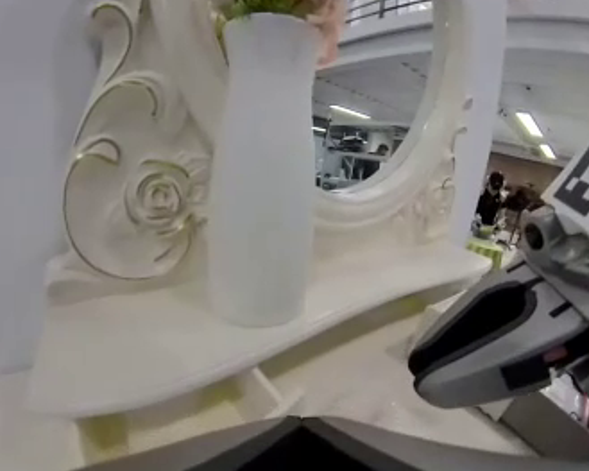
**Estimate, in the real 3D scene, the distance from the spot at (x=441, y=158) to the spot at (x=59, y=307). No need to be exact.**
25 inches

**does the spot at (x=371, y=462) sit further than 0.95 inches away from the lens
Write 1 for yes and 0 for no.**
1

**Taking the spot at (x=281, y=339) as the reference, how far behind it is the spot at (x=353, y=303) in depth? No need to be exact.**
3 inches

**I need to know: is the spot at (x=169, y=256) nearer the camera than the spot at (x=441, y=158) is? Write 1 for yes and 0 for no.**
1

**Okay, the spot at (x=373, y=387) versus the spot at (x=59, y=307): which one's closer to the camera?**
the spot at (x=59, y=307)

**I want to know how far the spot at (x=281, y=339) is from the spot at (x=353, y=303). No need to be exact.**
4 inches

